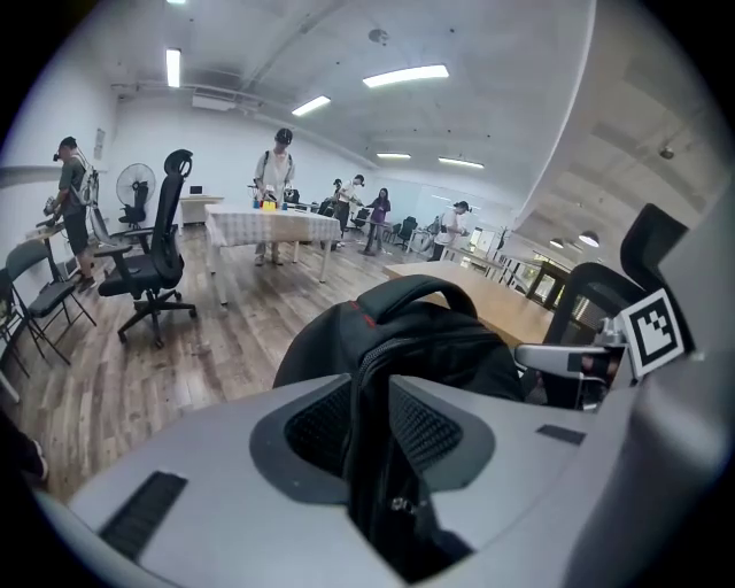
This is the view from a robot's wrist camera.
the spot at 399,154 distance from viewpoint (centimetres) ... 449.4
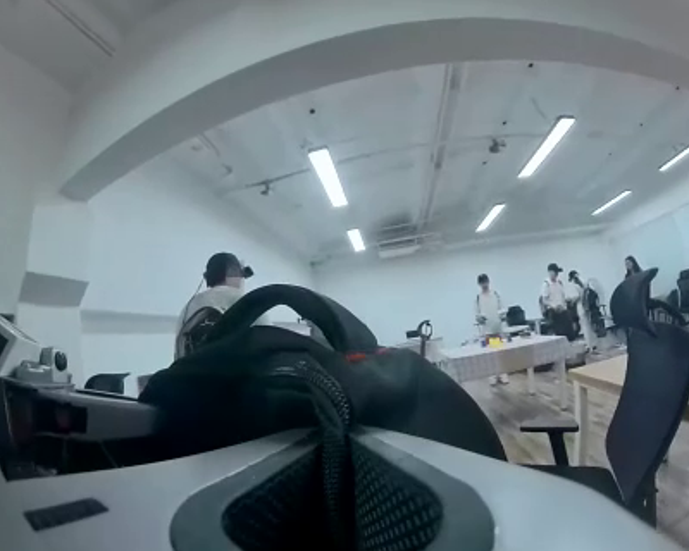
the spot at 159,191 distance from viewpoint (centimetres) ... 215.8
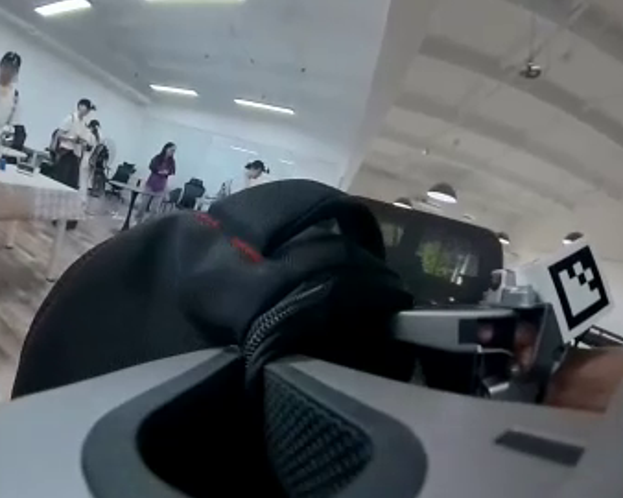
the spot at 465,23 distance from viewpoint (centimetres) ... 254.8
